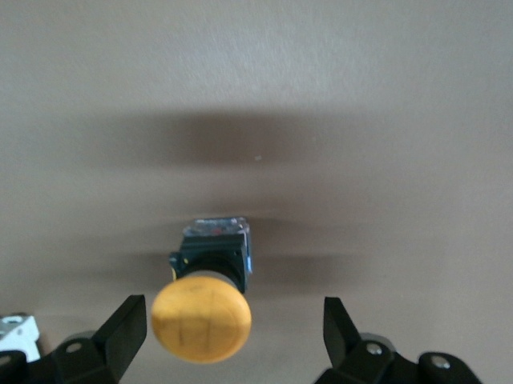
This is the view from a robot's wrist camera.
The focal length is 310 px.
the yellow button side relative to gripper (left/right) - Left
